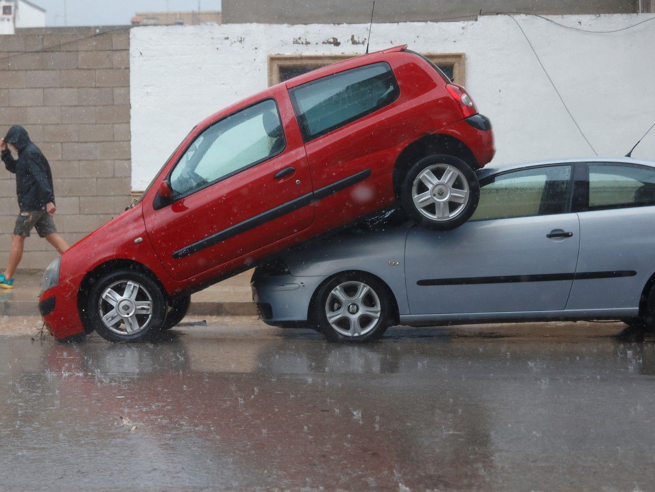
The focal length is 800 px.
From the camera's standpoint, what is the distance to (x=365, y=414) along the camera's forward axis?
14.1 ft

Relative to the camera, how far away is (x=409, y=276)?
6.28 meters

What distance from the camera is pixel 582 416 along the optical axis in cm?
417

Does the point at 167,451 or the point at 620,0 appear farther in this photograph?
the point at 620,0

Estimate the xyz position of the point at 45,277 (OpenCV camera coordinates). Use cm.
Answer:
(-241, 27, 690)

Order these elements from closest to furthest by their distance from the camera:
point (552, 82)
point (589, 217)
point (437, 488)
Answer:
1. point (437, 488)
2. point (589, 217)
3. point (552, 82)

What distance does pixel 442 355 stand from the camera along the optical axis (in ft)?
19.7

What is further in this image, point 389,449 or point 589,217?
point 589,217

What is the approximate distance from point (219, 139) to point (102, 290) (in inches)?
62.6

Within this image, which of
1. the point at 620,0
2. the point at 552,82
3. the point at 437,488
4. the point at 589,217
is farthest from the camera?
the point at 620,0

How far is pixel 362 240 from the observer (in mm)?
6427

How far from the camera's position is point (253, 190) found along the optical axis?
6256mm

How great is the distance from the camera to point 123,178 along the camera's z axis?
1204 cm

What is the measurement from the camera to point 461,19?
1195cm

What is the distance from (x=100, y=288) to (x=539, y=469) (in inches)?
170

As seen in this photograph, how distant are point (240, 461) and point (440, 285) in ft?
10.0

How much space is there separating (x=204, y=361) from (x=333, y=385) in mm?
1322

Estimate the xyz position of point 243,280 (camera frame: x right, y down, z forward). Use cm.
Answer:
(-118, 48, 1132)

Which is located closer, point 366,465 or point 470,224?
point 366,465

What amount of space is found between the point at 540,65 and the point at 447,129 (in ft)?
20.3

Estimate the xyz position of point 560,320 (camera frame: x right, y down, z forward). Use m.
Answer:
(1.88, 0.60, 6.45)

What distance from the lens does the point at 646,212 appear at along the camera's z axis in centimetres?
614

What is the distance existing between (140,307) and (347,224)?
1.88 metres
